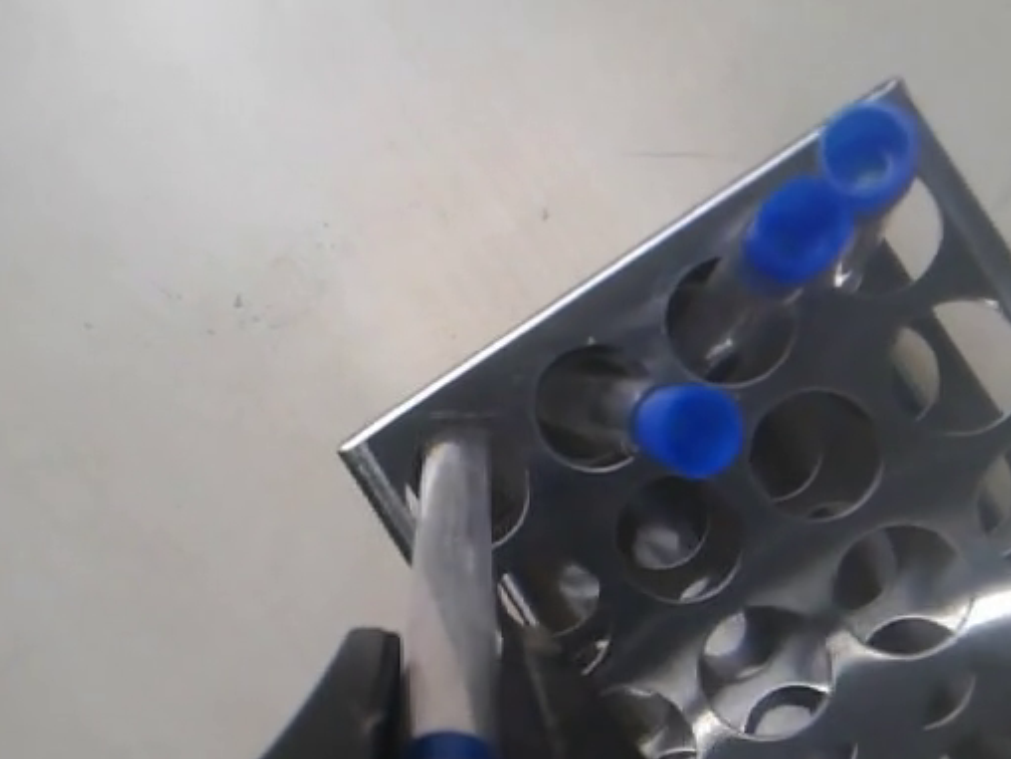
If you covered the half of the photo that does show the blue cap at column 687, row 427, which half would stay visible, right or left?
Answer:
left
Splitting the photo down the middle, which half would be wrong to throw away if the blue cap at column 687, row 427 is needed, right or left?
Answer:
right
